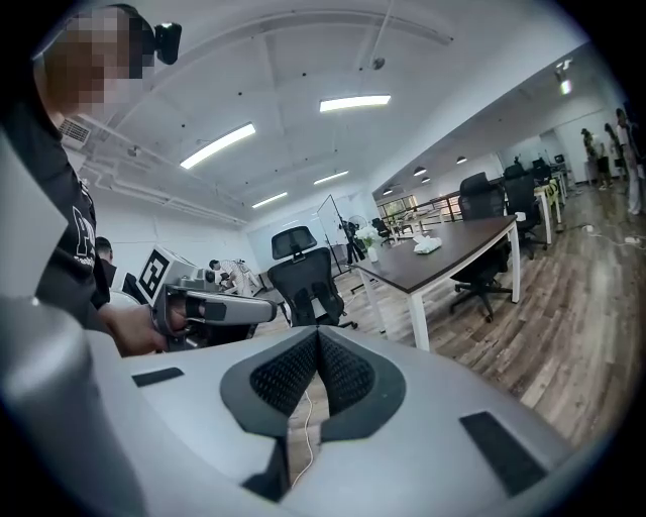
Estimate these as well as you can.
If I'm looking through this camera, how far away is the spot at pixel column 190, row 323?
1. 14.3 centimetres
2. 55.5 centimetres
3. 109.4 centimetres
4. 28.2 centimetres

1. 14.3 centimetres

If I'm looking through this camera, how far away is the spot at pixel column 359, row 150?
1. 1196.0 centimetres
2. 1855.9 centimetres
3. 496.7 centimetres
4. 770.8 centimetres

3. 496.7 centimetres

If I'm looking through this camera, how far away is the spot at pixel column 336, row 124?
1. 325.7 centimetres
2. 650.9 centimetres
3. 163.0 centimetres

1. 325.7 centimetres

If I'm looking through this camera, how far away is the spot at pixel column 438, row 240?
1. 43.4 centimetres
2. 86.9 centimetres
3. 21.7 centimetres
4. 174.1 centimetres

2. 86.9 centimetres

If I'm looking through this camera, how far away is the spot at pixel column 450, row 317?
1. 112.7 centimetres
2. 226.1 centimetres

1. 112.7 centimetres

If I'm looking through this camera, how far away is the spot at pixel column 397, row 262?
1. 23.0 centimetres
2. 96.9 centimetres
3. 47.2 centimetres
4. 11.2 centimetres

2. 96.9 centimetres

